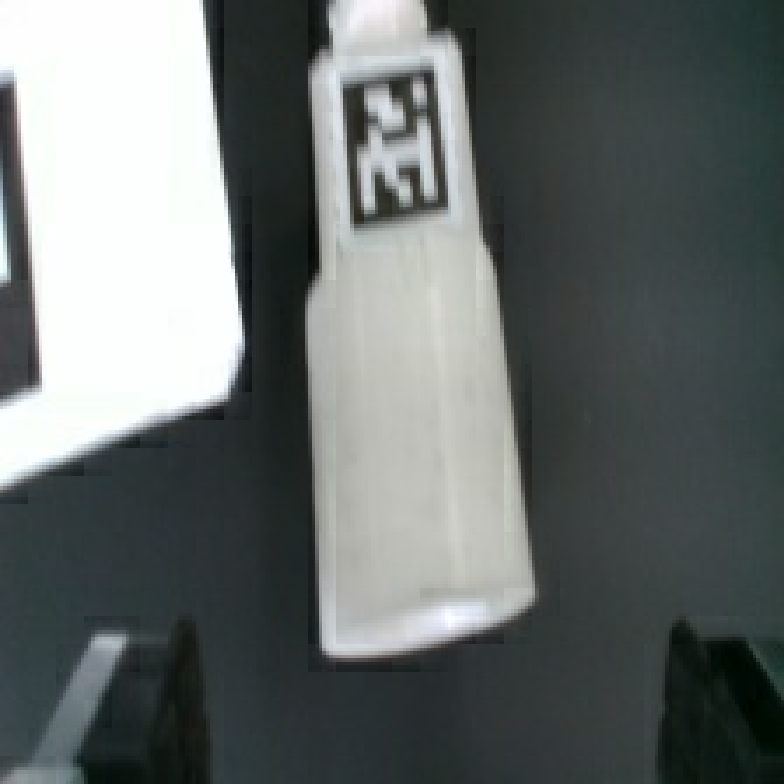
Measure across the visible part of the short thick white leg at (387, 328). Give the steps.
Physical size ≈ 3.9 cm
Endpoints: (304, 332), (500, 323)
Size in pixels = √((500 − 304)² + (332 − 323)²) = 196 px
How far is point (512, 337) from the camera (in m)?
0.148
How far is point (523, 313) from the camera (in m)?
0.148
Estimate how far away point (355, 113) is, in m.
0.112
